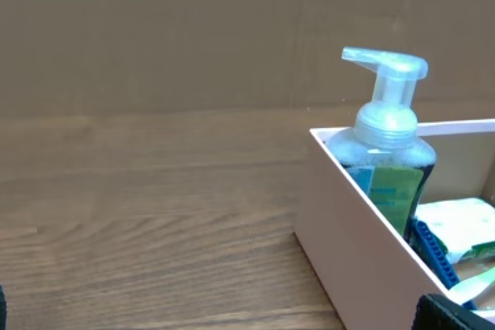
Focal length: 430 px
Measured at the fingertips, my distance to the green-and-white Dettol packet at pixel column 477, row 234 is 0.339 metres.
Relative to the gripper, the bottle at pixel column 386, row 157 is on the right.
Projected onto the approach axis, the distance from the fingertips to the bottle at pixel column 386, row 157 comes to 0.204 metres.
